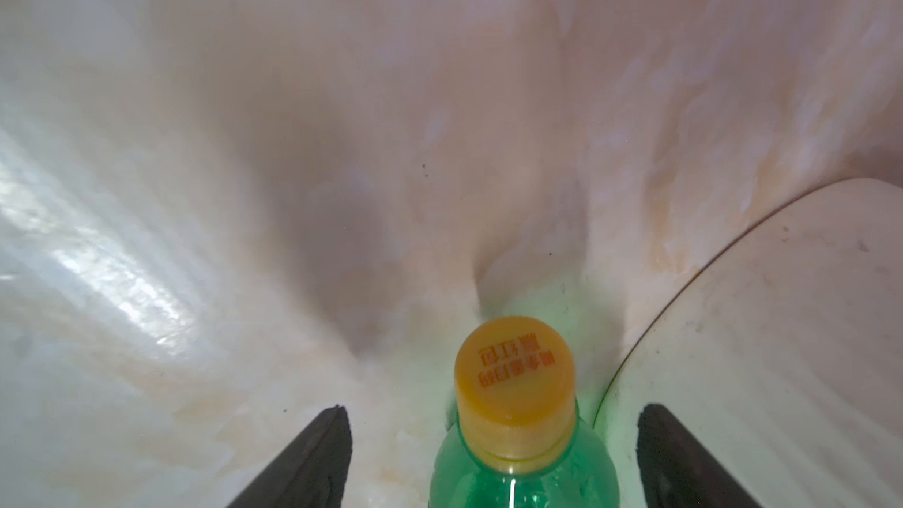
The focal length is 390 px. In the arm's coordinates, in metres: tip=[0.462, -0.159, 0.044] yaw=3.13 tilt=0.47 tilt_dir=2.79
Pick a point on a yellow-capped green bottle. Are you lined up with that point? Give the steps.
Yellow-capped green bottle: pixel (525, 485)
Going straight down, the gripper lands at: (487, 434)
Offset right in the image ≈ 0.007 m
Offset up in the image ≈ -0.015 m
Image right, in the arm's axes = (cos(yaw), sin(yaw)) = (cos(3.13), sin(3.13)) = (-1.000, 0.012)
Image up, in the arm's axes = (-sin(yaw), cos(yaw)) = (-0.012, -1.000)
Move = offset right · image right + offset up · image up = 0.007 · (-1.000, 0.012) + (-0.015) · (-0.012, -1.000) = (-0.007, 0.015) m
Goal = tip + move = (0.462, -0.159) + (-0.007, 0.015) = (0.455, -0.144) m
Length of the move = √((-0.007)² + 0.015²) = 0.017 m
Lined up (within 0.02 m)? 0.017 < 0.02, so yes
